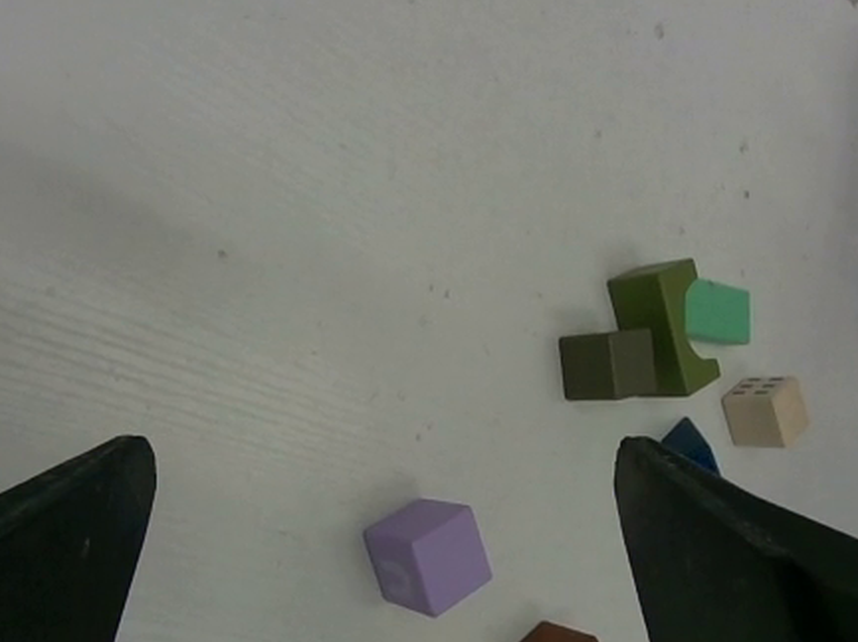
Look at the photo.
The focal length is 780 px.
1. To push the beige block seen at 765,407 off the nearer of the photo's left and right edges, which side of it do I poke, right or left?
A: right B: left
B
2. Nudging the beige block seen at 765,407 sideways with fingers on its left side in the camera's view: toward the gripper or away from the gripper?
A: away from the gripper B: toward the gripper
A
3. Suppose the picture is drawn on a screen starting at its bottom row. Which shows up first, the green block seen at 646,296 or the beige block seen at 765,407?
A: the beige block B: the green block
A
